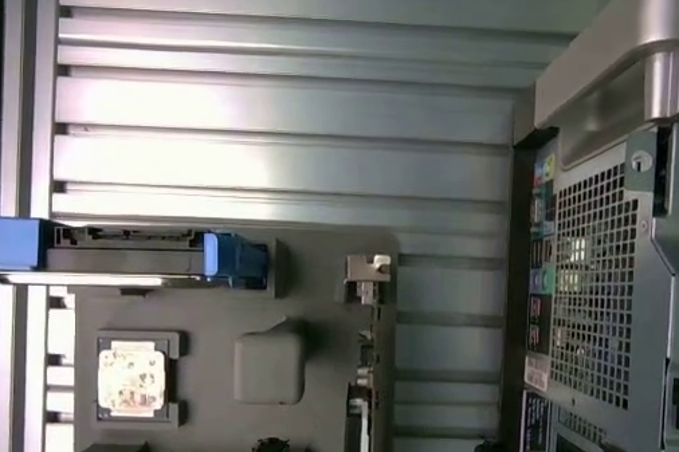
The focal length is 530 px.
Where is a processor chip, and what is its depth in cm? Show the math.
Pixel: (132, 366)
Edges: (132, 341), (132, 416)
Span in pixels = 416 - 341 = 75 px
Physical span ≈ 4.9 cm
Depth = focal length * physical span / span in pixels = 530 * 4.9 / 75 = 34.6 cm
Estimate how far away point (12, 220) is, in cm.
20.4
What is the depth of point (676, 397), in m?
0.202
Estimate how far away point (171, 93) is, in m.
0.361
